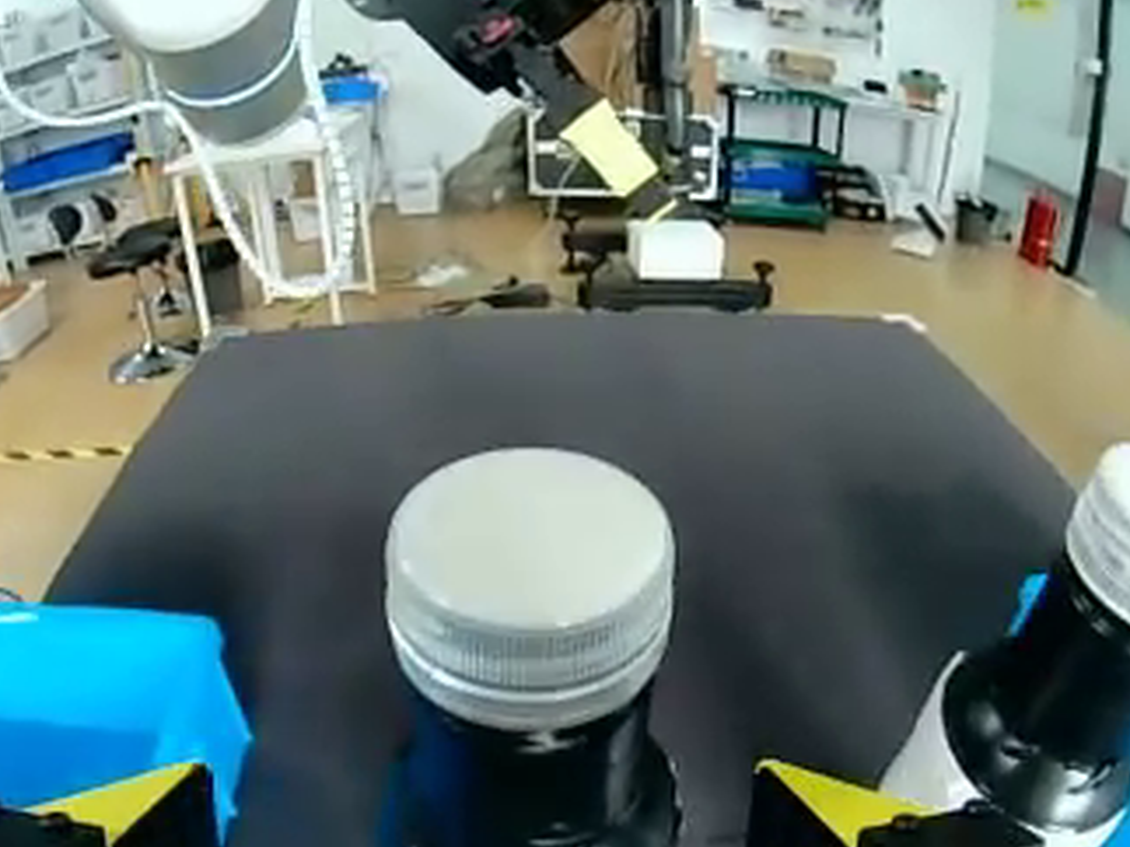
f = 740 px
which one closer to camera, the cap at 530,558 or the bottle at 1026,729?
The cap.
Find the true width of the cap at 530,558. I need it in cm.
About 3.6 centimetres.
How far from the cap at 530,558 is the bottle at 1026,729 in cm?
About 12.0 centimetres.
